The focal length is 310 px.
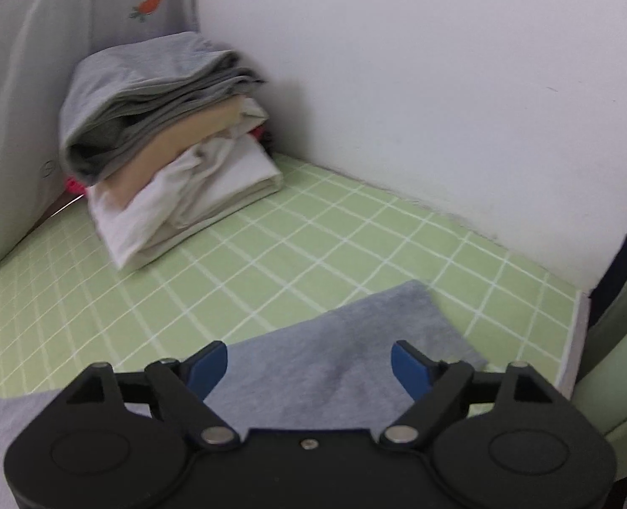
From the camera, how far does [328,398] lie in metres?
0.175

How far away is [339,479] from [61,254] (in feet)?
1.486

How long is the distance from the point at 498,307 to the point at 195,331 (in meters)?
0.236

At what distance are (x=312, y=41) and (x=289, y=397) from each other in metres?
0.339

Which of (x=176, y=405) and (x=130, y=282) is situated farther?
(x=130, y=282)

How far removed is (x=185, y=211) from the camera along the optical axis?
11.92 inches

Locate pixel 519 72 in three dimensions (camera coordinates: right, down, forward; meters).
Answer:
(0.153, -0.139, 0.167)

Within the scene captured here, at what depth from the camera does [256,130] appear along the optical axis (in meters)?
0.368

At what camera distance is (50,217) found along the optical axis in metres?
0.405

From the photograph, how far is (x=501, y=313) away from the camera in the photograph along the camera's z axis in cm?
20.8

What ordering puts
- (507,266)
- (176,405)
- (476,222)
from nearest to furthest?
1. (176,405)
2. (507,266)
3. (476,222)

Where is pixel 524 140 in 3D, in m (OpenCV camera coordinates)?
(0.166, -0.093, 0.196)

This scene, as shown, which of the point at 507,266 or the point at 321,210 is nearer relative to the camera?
the point at 507,266

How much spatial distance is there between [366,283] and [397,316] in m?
0.041

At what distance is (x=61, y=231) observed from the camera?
37.1cm

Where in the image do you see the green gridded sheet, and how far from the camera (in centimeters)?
(289, 254), 27.9 centimeters

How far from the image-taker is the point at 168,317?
236 mm

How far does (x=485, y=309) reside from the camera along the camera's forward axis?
0.212 meters
